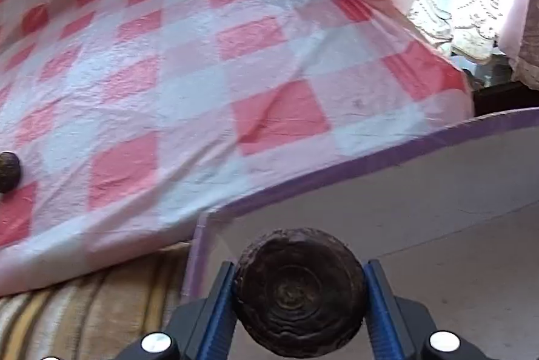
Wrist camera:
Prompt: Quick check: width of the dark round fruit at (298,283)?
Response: About 1.5 in.

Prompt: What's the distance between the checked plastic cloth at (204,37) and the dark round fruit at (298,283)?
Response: About 11.3 in.

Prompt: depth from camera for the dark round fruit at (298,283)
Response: About 4.1 in.

